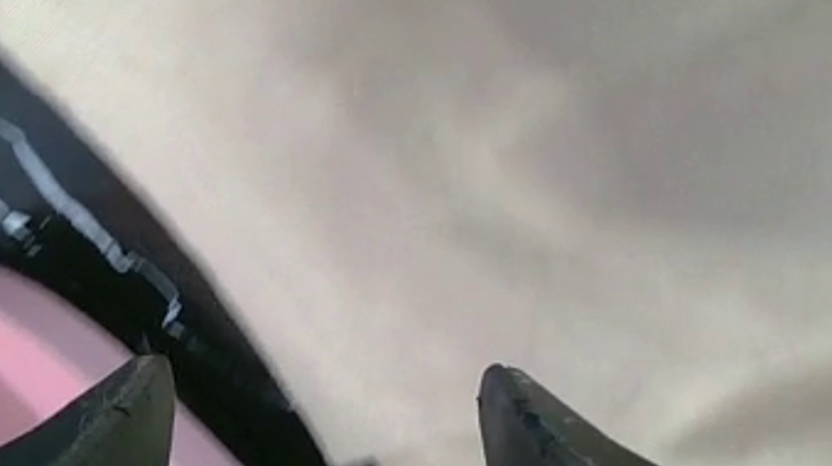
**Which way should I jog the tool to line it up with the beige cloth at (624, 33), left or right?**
Right!

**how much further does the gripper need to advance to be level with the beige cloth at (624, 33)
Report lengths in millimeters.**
Approx. 37 millimeters.

